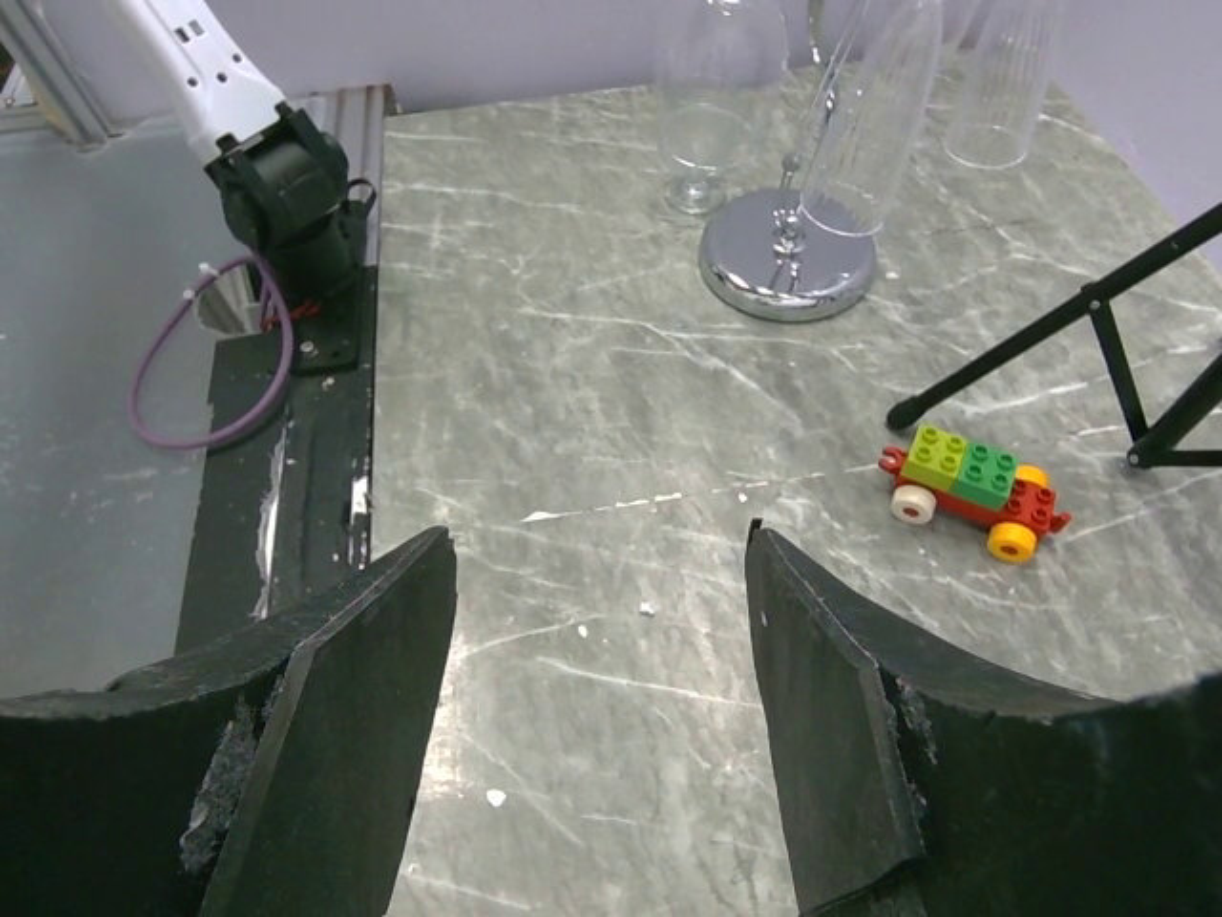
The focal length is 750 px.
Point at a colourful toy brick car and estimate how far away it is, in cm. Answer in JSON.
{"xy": [957, 476], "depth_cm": 46.7}
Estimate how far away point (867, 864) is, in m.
0.074
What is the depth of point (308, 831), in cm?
8.2
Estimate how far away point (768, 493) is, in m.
0.517
